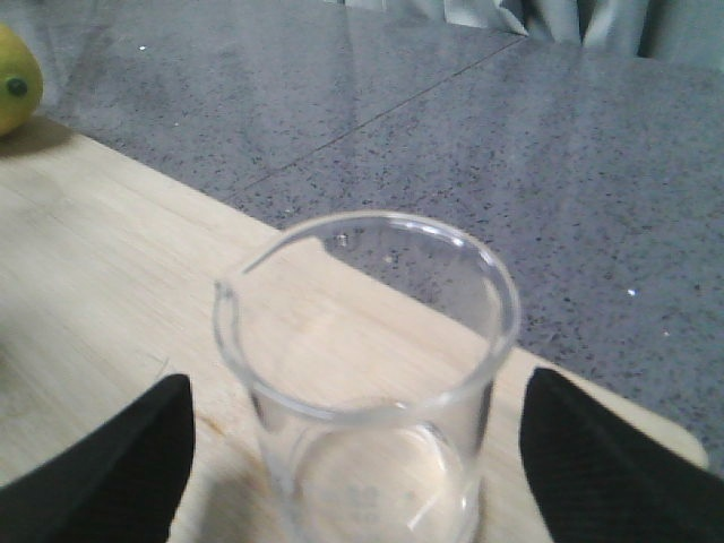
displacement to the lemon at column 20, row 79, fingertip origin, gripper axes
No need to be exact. 16 centimeters to the left, then 6 centimeters up, then 18 centimeters forward
